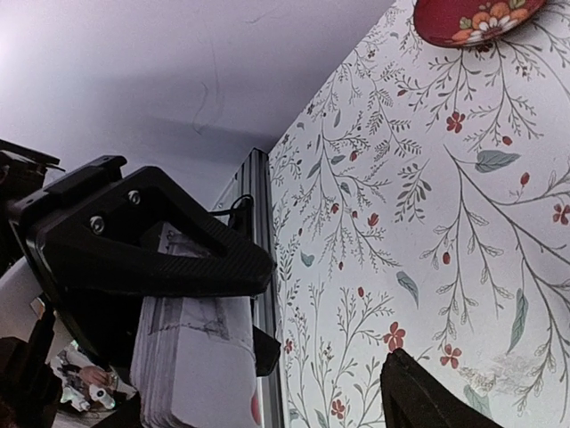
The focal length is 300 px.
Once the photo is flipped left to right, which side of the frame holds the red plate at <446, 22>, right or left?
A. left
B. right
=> A. left
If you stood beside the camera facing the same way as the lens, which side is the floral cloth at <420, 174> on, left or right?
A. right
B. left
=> A. right
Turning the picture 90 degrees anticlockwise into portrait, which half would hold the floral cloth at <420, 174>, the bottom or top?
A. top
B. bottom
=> A. top
